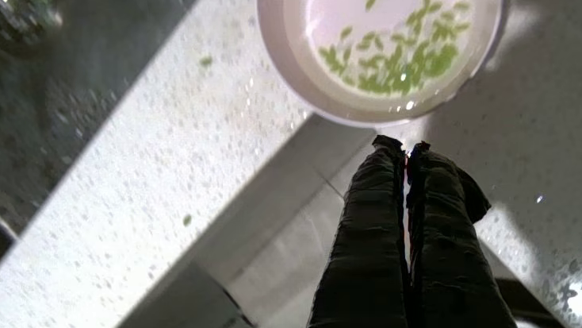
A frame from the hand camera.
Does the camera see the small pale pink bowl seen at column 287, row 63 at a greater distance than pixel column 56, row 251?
No
